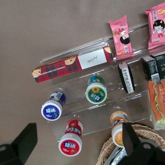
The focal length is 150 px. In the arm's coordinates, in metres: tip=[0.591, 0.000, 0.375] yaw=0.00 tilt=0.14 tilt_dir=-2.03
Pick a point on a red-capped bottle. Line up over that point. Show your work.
Red-capped bottle: at (70, 142)
Where the gripper would land: (94, 62)
Gap right in the image ≈ -0.049 m
Gap up in the image ≈ -0.148 m
Image right, in the arm's axes = (cos(yaw), sin(yaw)) = (cos(0.00), sin(0.00)) = (1.000, 0.000)
Image up, in the arm's axes = (-sin(yaw), cos(yaw)) = (0.000, 1.000)
Move = gap right × image right + gap up × image up = -0.049 × (1.000, 0.000) + (-0.148) × (0.000, 1.000) = (-0.049, -0.148) m
Goal = tip + move = (0.591, 0.000) + (-0.049, -0.148) = (0.542, -0.148) m
Distance to move = √((-0.049)² + (-0.148)²) = 0.156 m
Lined up to begin with (within 0.02 m)? 0.156 ≥ 0.02, so no
